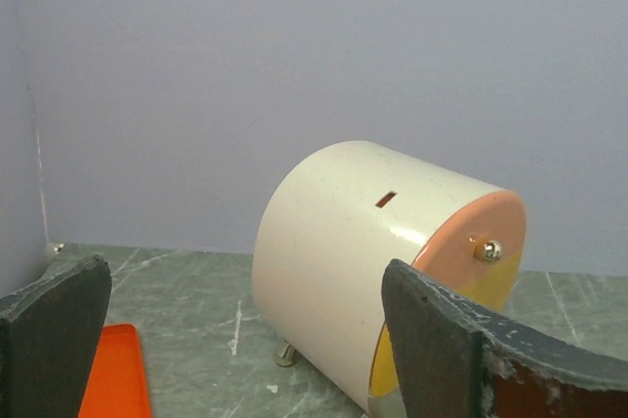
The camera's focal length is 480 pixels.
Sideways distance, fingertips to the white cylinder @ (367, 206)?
Roughly 3.7 inches to the right.
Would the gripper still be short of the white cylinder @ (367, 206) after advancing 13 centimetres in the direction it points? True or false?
true
